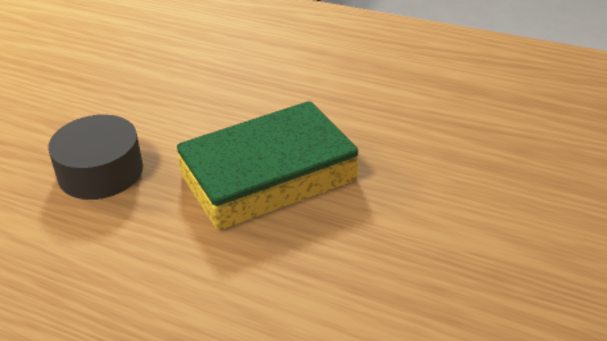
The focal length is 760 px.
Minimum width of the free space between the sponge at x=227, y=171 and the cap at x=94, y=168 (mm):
28
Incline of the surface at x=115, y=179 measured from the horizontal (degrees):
90
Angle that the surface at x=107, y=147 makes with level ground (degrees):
0
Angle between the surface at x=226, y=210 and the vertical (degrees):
2
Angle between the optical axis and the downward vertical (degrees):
51
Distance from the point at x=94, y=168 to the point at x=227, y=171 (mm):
87
